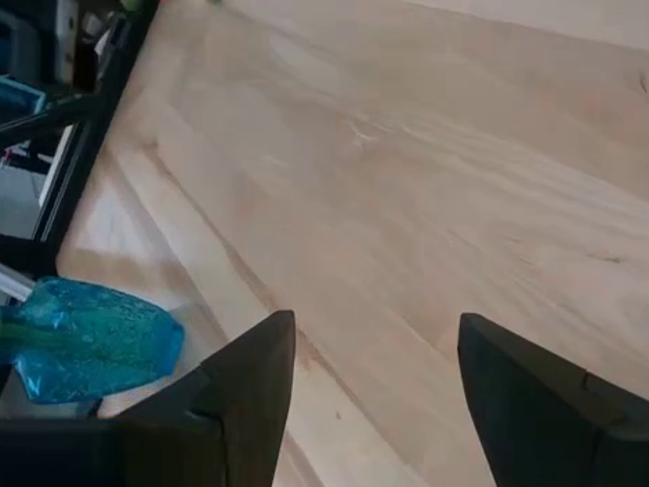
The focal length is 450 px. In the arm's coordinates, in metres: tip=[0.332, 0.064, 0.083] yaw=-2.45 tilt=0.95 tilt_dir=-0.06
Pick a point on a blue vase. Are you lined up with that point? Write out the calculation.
Blue vase: at (80, 342)
Going straight down, the gripper lands at: (531, 337)
Error right in the picture: about -0.245 m
Error up in the picture: about 0.000 m
Picture right, in the arm's axes = (cos(yaw), sin(yaw)) = (cos(-2.45), sin(-2.45)) = (-0.770, -0.638)
Picture up, in the arm's axes = (-sin(yaw), cos(yaw)) = (0.638, -0.770)
Move = error right * picture right + error up * picture up = -0.245 * (-0.770, -0.638) + 0.000 * (0.638, -0.770) = (0.189, 0.156) m
Goal = tip + move = (0.332, 0.064) + (0.189, 0.156) = (0.521, 0.220) m
Length of the move = sqrt(0.189^2 + 0.156^2) = 0.245 m
Lined up (within 0.02 m)? 0.245 >= 0.02, so no
